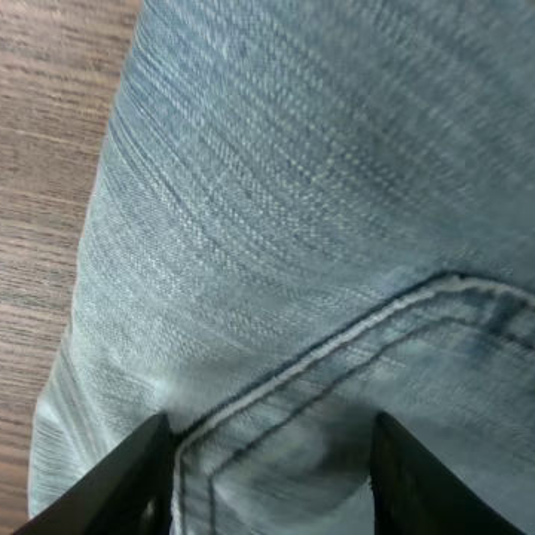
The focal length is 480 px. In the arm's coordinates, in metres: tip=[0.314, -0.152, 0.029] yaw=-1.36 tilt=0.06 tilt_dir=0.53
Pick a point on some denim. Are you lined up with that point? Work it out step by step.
Denim: pixel (418, 228)
Where the gripper would land: (274, 357)
Gap right in the image ≈ 0.033 m
Gap up in the image ≈ 0.033 m
Image right, in the arm's axes = (cos(yaw), sin(yaw)) = (cos(-1.36), sin(-1.36)) = (0.209, -0.978)
Image up, in the arm's axes = (-sin(yaw), cos(yaw)) = (0.978, 0.209)
Move = gap right × image right + gap up × image up = 0.033 × (0.209, -0.978) + 0.033 × (0.978, 0.209) = (0.039, -0.025) m
Goal = tip + move = (0.314, -0.152) + (0.039, -0.025) = (0.353, -0.177) m
Distance to move = √(0.039² + (-0.025)²) = 0.046 m
Lined up (within 0.02 m)? 0.046 ≥ 0.02, so no
